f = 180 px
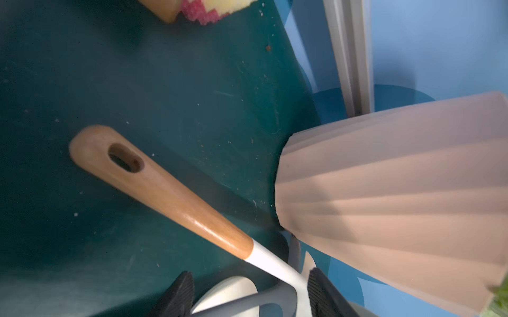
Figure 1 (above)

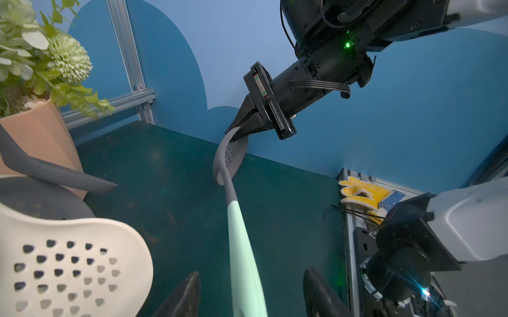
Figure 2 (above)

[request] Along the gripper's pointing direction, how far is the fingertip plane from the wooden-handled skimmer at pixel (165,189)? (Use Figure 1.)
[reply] about 22 mm
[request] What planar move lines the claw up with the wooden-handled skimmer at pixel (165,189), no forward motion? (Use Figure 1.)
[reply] left: 48 mm and up: 35 mm
